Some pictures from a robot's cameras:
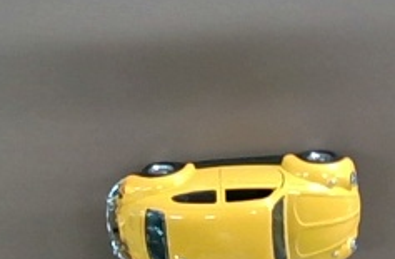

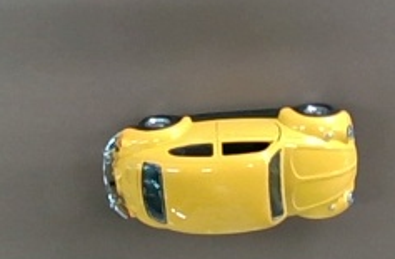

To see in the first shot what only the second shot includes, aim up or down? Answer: down
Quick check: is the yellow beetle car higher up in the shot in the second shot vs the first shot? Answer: yes
